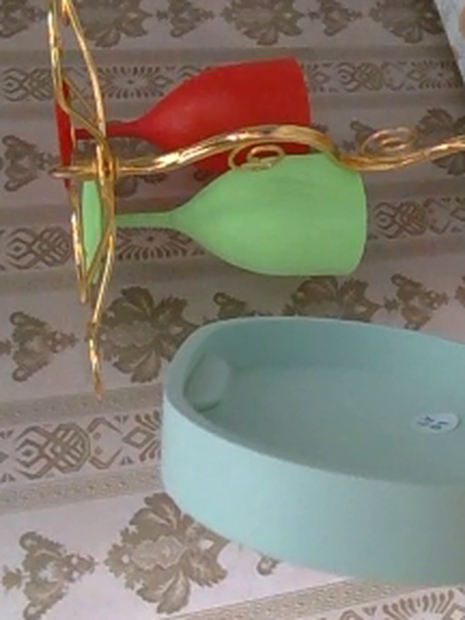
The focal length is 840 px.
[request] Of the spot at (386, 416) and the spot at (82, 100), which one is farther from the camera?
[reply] The spot at (82, 100)
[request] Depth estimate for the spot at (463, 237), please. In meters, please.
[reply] 0.651 m
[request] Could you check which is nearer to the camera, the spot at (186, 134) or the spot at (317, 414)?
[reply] The spot at (317, 414)
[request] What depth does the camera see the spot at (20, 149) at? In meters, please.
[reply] 0.629 m
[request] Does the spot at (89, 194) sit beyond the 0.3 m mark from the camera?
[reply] Yes
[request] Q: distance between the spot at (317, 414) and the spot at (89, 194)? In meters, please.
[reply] 0.461 m
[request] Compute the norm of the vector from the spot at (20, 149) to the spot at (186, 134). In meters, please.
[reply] 0.135 m
